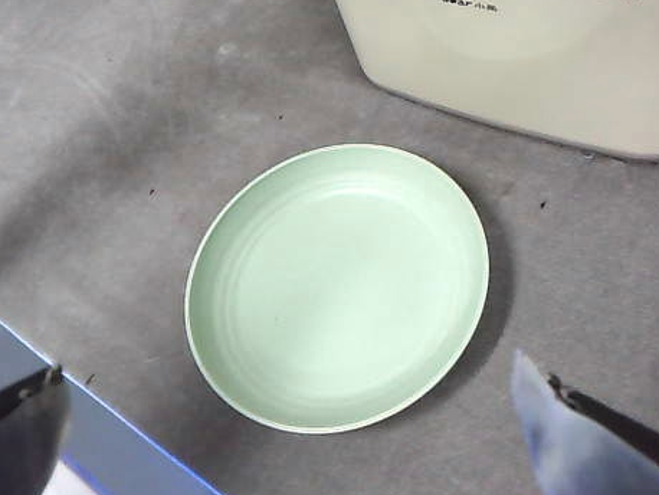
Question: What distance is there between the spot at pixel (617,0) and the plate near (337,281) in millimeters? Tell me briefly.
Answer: Close to 220mm.

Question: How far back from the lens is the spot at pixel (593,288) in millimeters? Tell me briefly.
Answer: Looks like 380mm.

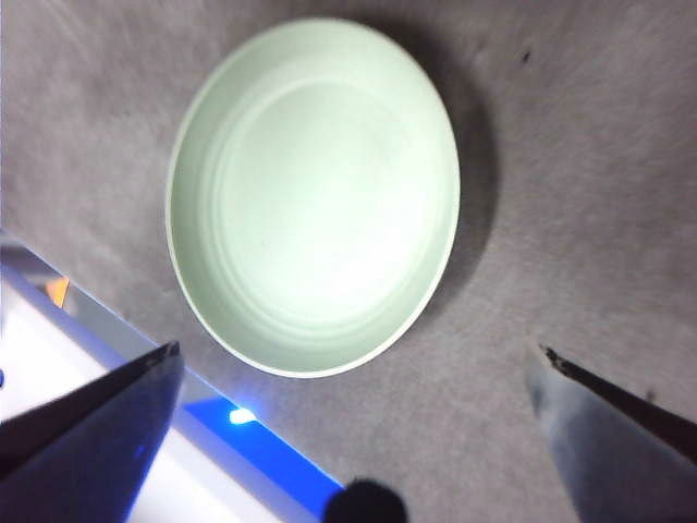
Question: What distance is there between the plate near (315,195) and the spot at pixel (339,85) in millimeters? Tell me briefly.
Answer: Close to 63mm.

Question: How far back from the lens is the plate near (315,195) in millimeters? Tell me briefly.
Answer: Looks like 288mm.

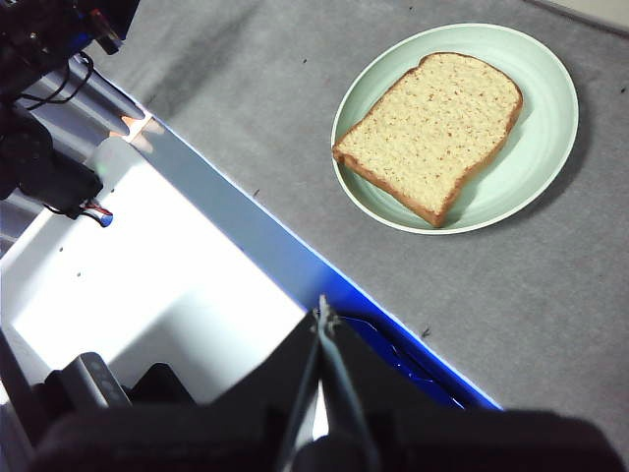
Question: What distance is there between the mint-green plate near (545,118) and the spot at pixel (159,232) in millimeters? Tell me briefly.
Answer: Close to 385mm.

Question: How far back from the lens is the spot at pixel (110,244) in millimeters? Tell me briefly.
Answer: Looks like 497mm.

